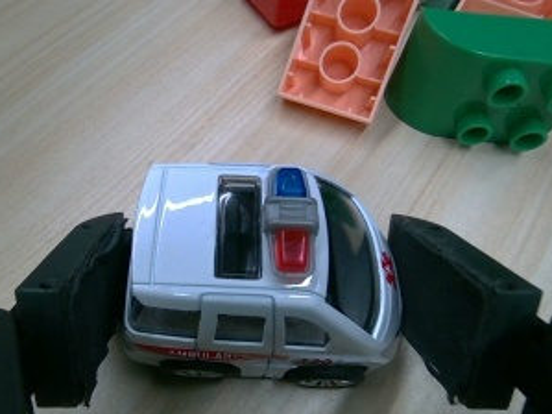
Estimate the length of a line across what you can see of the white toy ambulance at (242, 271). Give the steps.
Physical size ~ 5.2 cm
Edge pixels: (131, 264), (395, 282)
Size in pixels = sqrt((395 - 131)**2 + (282 - 264)**2) = 265 px
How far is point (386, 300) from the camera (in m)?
0.079
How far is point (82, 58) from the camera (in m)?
0.152
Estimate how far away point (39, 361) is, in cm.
6.5
